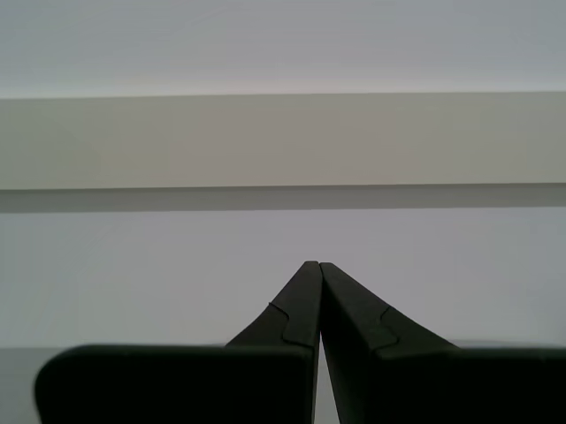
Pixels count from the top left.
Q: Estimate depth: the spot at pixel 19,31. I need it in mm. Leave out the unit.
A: 428
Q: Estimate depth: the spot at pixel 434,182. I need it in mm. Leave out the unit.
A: 455
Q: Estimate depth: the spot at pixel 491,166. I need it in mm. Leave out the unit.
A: 446
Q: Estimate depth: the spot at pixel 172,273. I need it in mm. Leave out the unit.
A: 536
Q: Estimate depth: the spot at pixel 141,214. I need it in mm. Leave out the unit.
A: 515
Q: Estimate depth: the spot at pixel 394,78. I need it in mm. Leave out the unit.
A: 427
